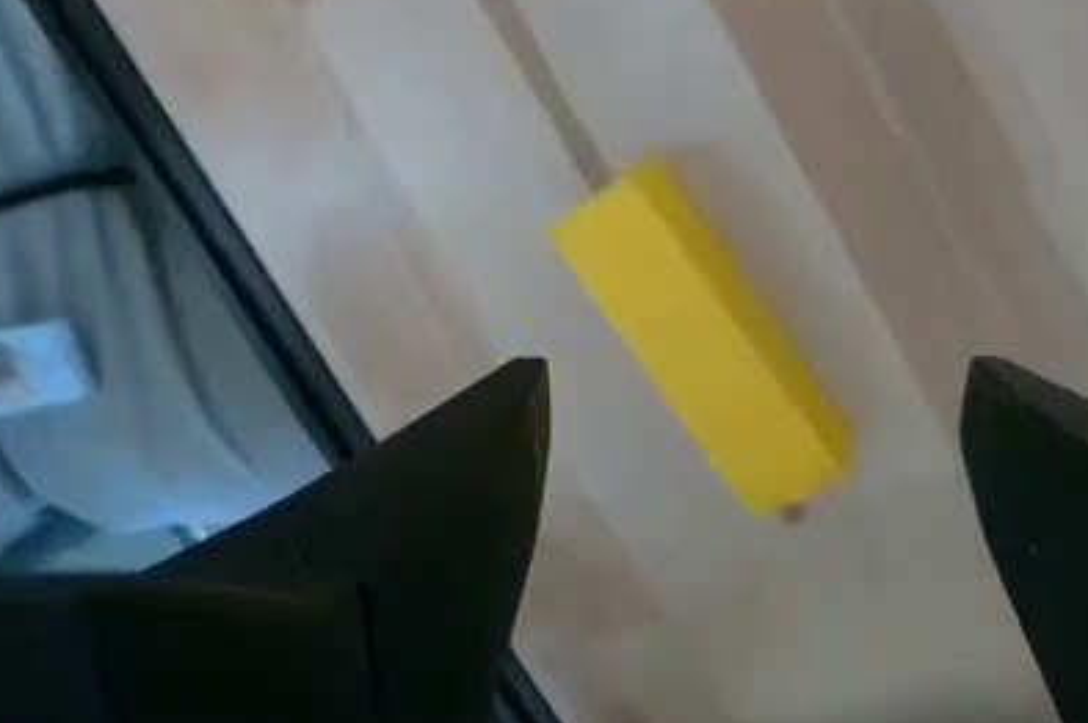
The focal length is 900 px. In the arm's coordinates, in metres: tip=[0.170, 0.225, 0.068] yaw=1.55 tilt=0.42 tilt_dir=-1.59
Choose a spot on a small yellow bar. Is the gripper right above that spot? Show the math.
Small yellow bar: pixel (700, 376)
Spot straight below the gripper: (885, 224)
Gap right in the picture ≈ -0.030 m
Gap up in the picture ≈ -0.031 m
Picture right, in the arm's axes = (cos(yaw), sin(yaw)) = (cos(1.55), sin(1.55)) = (0.021, 1.000)
Picture up, in the arm's axes = (-sin(yaw), cos(yaw)) = (-1.000, 0.021)
Move = gap right × picture right + gap up × picture up = -0.030 × (0.021, 1.000) + (-0.031) × (-1.000, 0.021) = (0.030, -0.031) m
Goal = tip + move = (0.170, 0.225) + (0.030, -0.031) = (0.200, 0.194) m
Distance to move = √(0.030² + (-0.031)²) = 0.043 m
Lined up (within 0.02 m)? 0.043 ≥ 0.02, so no
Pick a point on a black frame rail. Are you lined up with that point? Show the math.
Black frame rail: pixel (175, 164)
Spot straight below the gripper: (885, 224)
Gap right in the picture ≈ -0.178 m
Gap up in the picture ≈ -0.006 m, after correcting for the viewing angle (in raw pixels, the point is above the landing spot)
Picture right, in the arm's axes = (cos(yaw), sin(yaw)) = (cos(1.55), sin(1.55)) = (0.021, 1.000)
Picture up, in the arm's axes = (-sin(yaw), cos(yaw)) = (-1.000, 0.021)
Move = gap right × picture right + gap up × picture up = -0.178 × (0.021, 1.000) + (-0.006) × (-1.000, 0.021) = (0.002, -0.178) m
Goal = tip + move = (0.170, 0.225) + (0.002, -0.178) = (0.172, 0.047) m
Distance to move = √(0.002² + (-0.178)²) = 0.178 m
Lined up (within 0.02 m)? 0.178 ≥ 0.02, so no
